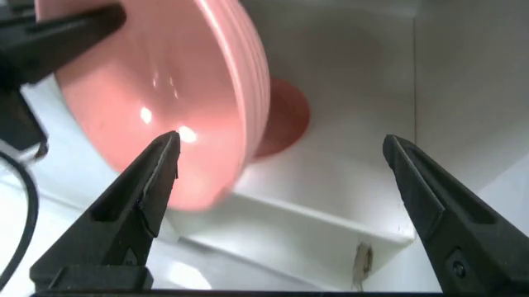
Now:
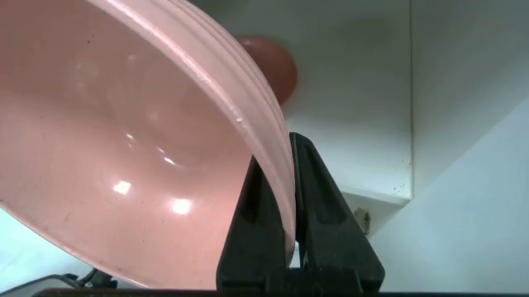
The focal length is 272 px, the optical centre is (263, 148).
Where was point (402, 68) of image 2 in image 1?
[405, 110]
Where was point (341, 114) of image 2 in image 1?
[348, 150]
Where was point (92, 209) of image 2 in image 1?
hidden
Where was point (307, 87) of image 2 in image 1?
[316, 122]
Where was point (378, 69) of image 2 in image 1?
[384, 110]
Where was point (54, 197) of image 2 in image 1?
hidden
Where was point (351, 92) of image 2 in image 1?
[357, 130]
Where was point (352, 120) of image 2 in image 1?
[358, 156]
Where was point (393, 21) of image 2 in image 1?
[398, 65]
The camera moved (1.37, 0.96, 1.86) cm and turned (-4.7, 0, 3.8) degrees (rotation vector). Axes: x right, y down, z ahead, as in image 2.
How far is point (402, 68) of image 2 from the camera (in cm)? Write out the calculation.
Same point in image 1: (405, 110)
Lens distortion: small
Corrected for the turn = (405, 110) rotated by (4.7, 0, -3.8) degrees = (404, 77)
Parallax in y = 77 - 68 = 9 px, too small to triangulate
Estimated depth ~ 39.3 cm
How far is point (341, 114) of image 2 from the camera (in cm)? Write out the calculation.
Same point in image 1: (348, 150)
Lens distortion: small
Corrected for the turn = (348, 150) rotated by (4.7, 0, -3.8) degrees = (348, 122)
Parallax in y = 122 - 114 = 8 px, too small to triangulate
Estimated depth ~ 35.4 cm
